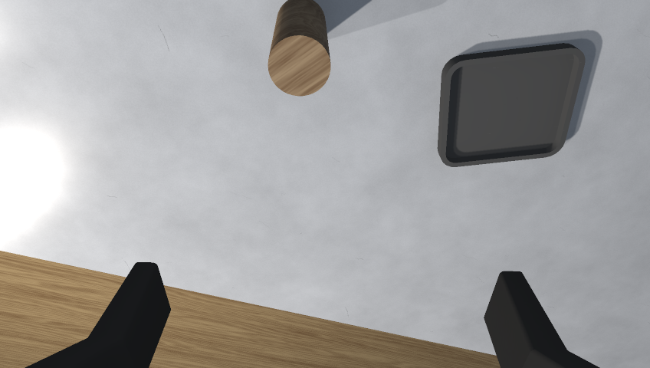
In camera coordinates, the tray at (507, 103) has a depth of 12.7 inches.
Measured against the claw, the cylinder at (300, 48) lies left.
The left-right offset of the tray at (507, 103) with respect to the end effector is 5.1 inches right.
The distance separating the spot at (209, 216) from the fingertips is 11.7 inches.
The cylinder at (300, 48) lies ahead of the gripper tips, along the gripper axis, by 5.8 inches.
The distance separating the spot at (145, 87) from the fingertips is 10.3 inches.
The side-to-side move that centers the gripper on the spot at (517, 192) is 6.3 inches right.
